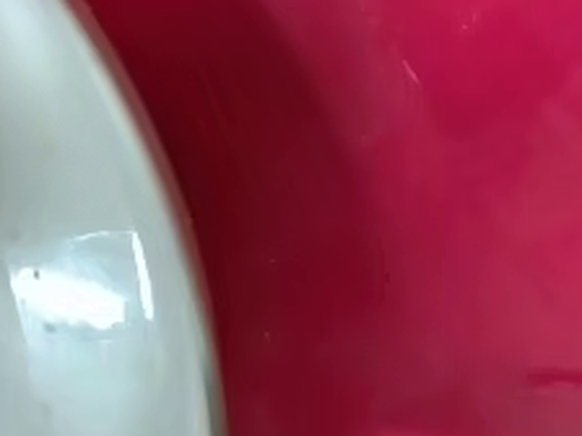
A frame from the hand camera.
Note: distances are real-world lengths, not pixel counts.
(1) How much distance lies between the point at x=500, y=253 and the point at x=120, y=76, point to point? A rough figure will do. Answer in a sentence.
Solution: That's roughly 5 cm.
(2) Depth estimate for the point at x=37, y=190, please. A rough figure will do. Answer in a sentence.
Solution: It's about 10 cm away.
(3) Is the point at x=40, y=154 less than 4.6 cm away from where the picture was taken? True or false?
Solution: false
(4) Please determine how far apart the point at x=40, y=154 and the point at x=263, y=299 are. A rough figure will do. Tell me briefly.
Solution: About 3 cm, straight-line.
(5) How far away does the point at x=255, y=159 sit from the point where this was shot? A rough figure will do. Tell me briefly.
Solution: 10 cm, roughly.
